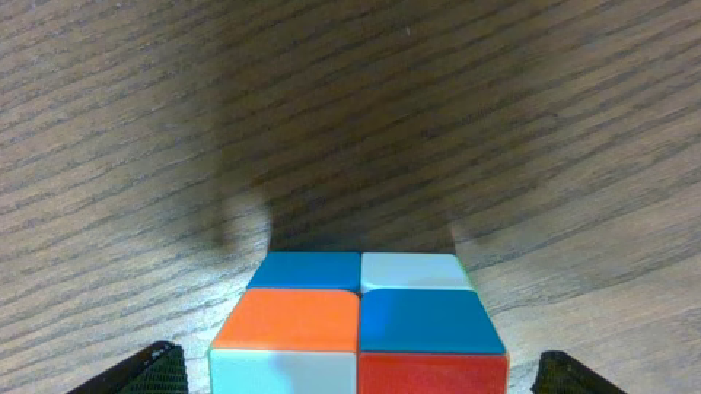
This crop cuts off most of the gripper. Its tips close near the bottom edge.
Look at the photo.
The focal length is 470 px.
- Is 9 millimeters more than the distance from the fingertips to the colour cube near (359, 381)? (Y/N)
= N
